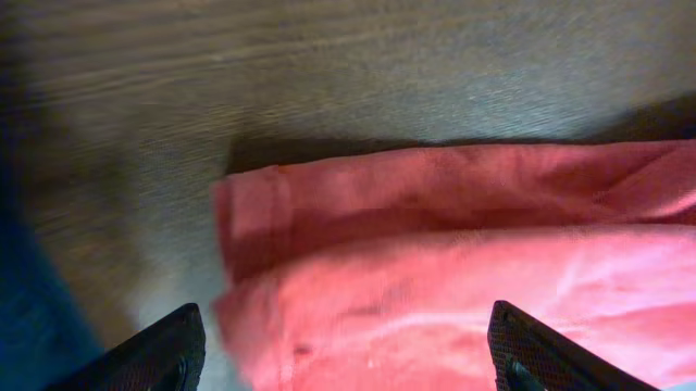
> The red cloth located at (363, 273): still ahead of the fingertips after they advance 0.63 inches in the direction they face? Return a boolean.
True
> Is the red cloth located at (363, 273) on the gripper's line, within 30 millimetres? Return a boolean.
True
